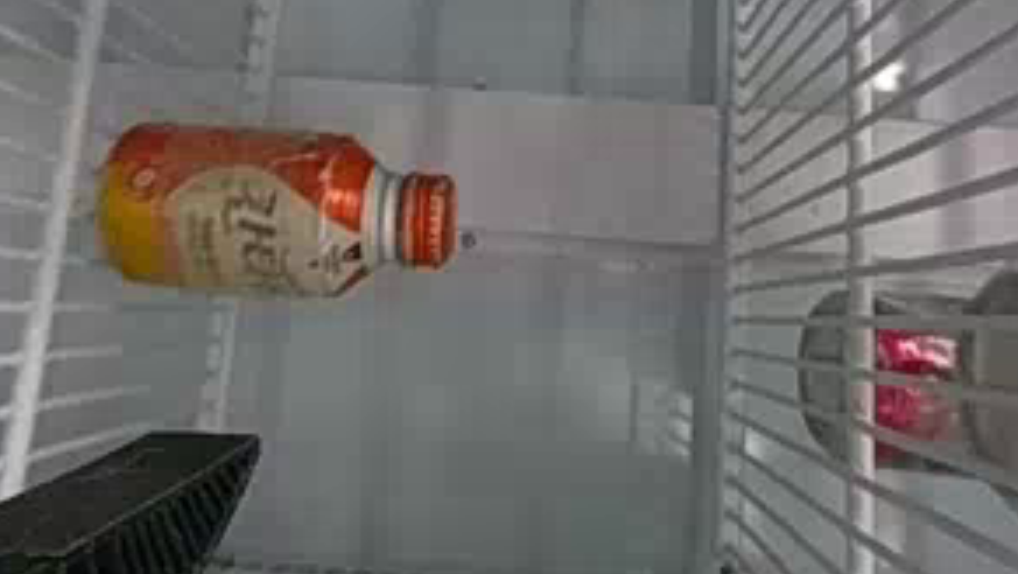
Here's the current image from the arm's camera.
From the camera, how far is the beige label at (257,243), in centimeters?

28.0cm

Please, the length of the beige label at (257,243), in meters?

0.067m

